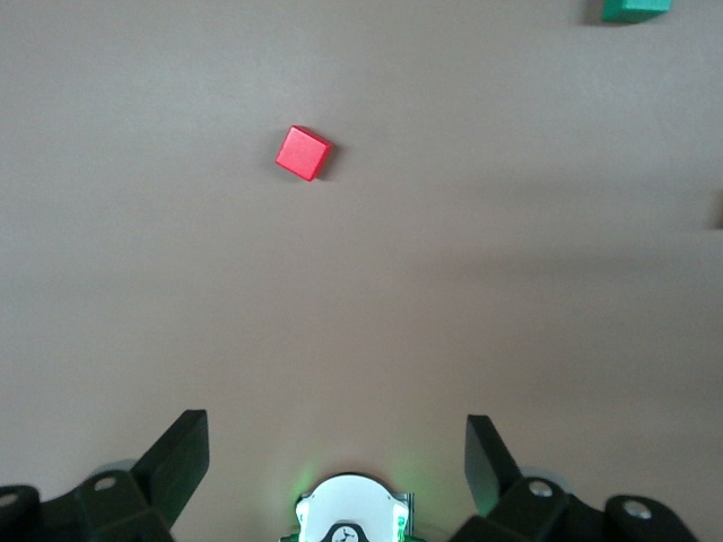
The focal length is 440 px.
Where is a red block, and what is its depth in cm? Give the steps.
Location: (305, 151)
Opposite edges: (283, 143), (323, 163)
Size in the image = sqrt((323 - 283)^2 + (163 - 143)^2) = 45 px
Physical size: about 5.1 cm
Depth = focal length * physical size / size in the image = 440 * 5.1 / 45 = 49.9 cm
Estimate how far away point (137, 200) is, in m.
0.594
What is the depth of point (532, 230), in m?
0.581
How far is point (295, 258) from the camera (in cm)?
60.8
